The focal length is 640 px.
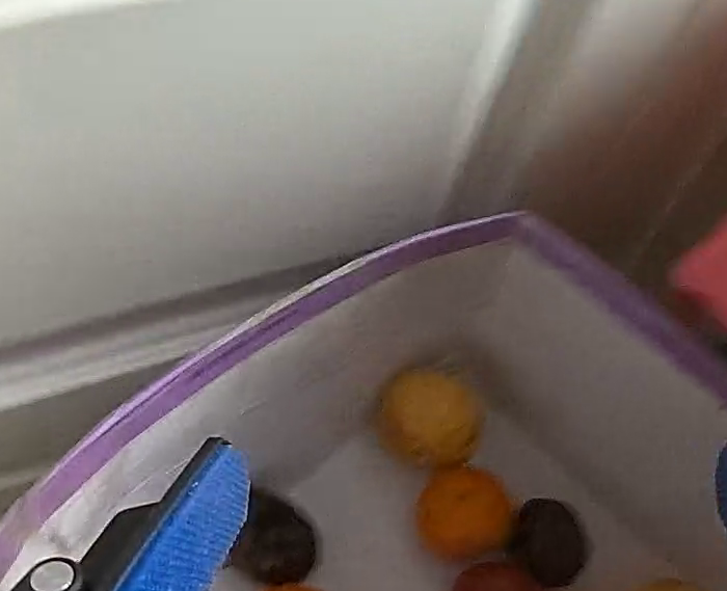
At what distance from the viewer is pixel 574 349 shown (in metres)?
0.260

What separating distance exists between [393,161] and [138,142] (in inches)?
3.76

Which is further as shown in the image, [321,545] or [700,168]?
[700,168]

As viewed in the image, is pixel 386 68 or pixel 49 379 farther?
pixel 49 379

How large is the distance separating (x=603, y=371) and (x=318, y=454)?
0.432 feet

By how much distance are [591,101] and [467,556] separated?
0.669 ft

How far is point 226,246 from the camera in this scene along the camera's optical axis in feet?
0.750

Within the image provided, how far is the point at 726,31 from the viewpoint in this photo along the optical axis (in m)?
0.245

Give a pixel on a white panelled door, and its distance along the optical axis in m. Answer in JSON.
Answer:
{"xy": [118, 52], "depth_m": 0.150}

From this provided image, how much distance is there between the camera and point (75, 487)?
6.47 inches

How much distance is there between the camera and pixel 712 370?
0.216 m

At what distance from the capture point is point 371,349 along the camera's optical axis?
0.258 meters

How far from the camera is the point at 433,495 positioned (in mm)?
267

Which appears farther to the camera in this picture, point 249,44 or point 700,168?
point 700,168

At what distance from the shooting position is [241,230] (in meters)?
0.225

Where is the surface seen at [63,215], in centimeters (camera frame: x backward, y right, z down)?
(-18.3, -9.4, -2.3)

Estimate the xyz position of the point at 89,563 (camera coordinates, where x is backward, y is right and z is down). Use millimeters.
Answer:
(-79, -40, 37)

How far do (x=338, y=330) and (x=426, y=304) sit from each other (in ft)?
0.152
